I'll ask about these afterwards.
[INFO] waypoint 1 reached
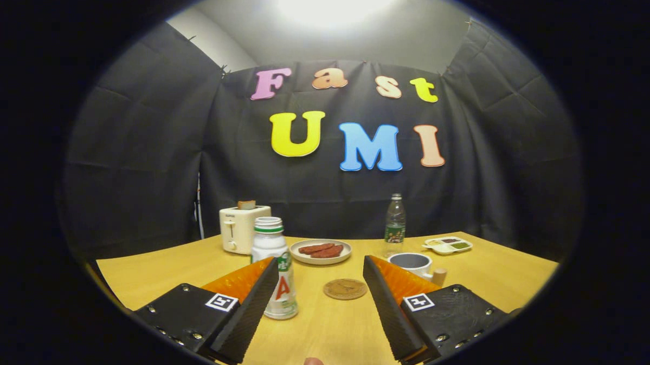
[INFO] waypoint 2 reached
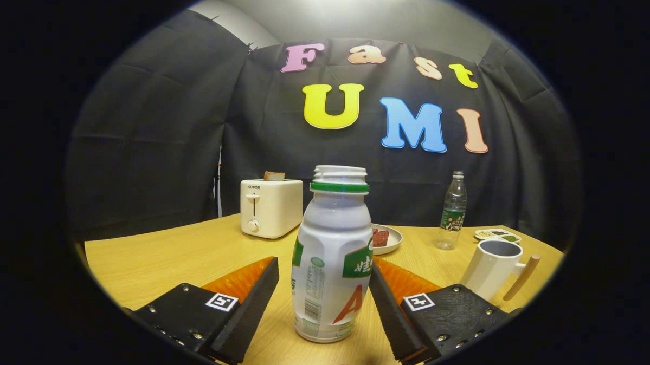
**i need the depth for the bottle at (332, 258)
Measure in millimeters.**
93 millimeters

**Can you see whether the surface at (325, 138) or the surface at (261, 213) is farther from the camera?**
the surface at (325, 138)

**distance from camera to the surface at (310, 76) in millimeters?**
862 millimeters

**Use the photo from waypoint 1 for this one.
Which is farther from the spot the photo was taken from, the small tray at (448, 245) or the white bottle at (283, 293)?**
the small tray

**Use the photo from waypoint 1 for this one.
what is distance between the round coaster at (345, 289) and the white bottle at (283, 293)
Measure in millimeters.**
142 millimeters

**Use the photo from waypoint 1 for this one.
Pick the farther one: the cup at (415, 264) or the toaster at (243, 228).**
the toaster

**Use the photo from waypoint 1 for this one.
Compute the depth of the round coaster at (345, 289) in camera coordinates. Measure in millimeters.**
276 millimeters

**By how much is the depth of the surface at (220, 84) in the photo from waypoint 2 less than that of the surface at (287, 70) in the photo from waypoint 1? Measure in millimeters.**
284 millimeters

